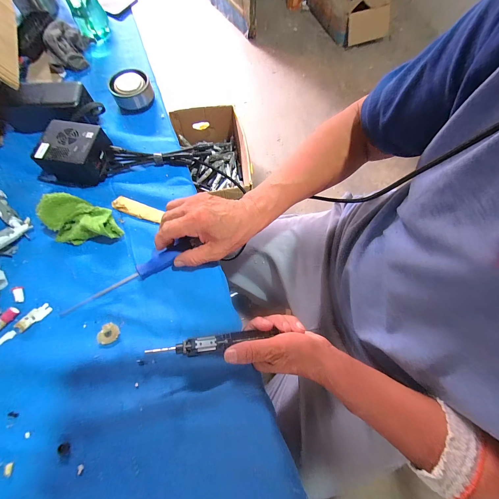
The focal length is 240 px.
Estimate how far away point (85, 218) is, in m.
0.303
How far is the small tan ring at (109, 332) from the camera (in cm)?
28.7
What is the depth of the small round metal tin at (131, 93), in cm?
41.6
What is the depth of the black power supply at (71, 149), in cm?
35.7
